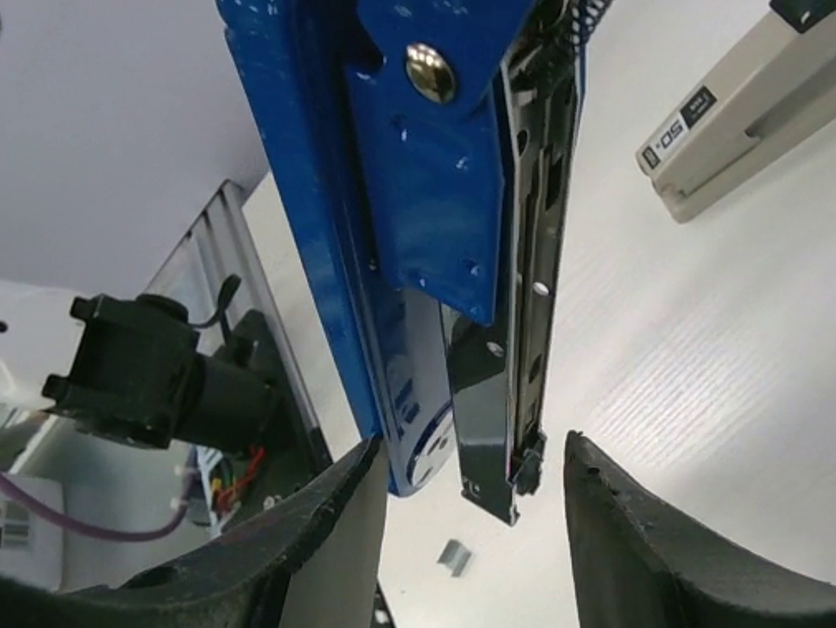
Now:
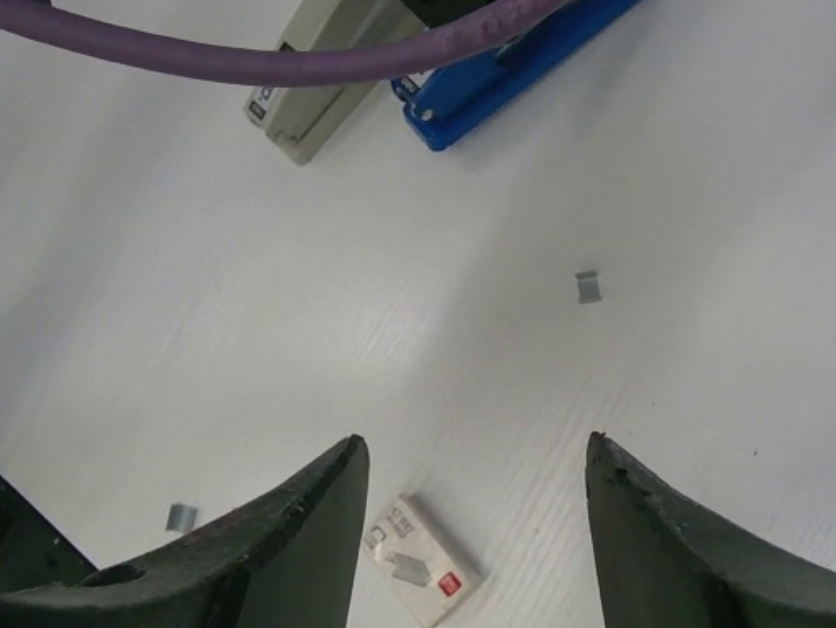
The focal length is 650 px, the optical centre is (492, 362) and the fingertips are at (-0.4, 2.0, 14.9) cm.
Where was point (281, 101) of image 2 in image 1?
[682, 150]
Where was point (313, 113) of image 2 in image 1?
[713, 167]
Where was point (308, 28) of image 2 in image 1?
[735, 76]
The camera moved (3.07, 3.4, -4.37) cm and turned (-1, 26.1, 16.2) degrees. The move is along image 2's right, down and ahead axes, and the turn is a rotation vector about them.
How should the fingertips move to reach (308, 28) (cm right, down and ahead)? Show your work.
Same point in image 1: (735, 76)
Lens distortion: too large to triangulate
Estimated depth ≈ 32.0 cm
Right of the camera ≈ -9.2 cm
Down from the camera ≈ -16.6 cm
From the fingertips = (right, down, depth) − fingertips = (-9.2, -16.6, 32.0) − (-0.4, 2.0, 14.9) = (-8.8, -18.6, 17.1) cm
Between the fingers? no
